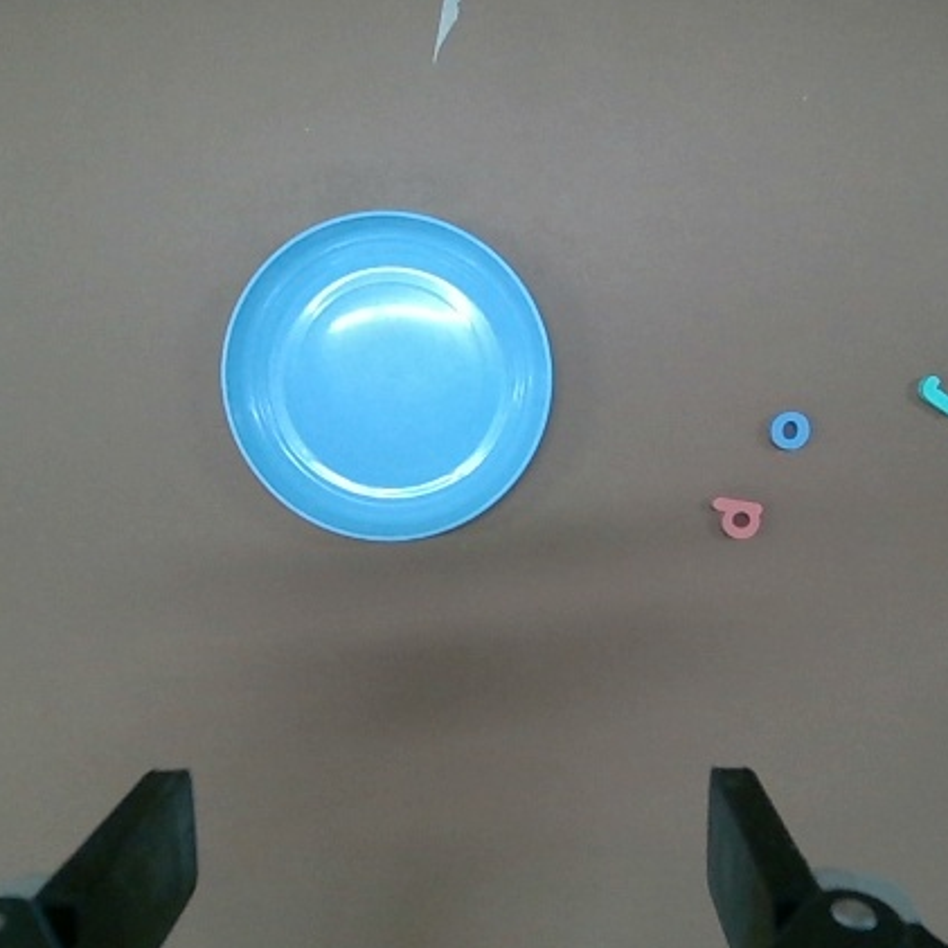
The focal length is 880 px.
(1) Current distance from fingertips to the empty blue plate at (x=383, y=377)?
Solution: 15.7 inches
